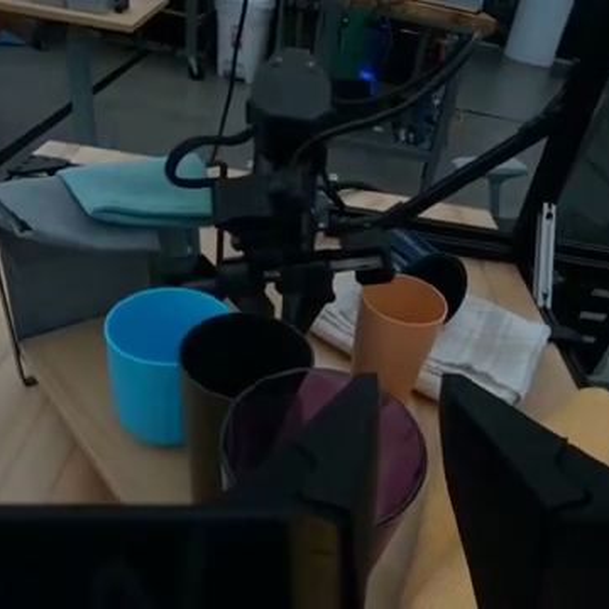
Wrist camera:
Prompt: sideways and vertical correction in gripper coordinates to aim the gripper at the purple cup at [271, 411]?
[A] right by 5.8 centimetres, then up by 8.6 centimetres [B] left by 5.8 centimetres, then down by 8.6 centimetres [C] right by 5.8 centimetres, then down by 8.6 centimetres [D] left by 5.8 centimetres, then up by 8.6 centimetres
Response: [B] left by 5.8 centimetres, then down by 8.6 centimetres

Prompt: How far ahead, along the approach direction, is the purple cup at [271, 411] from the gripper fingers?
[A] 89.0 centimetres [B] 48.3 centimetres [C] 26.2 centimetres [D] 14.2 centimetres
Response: [D] 14.2 centimetres

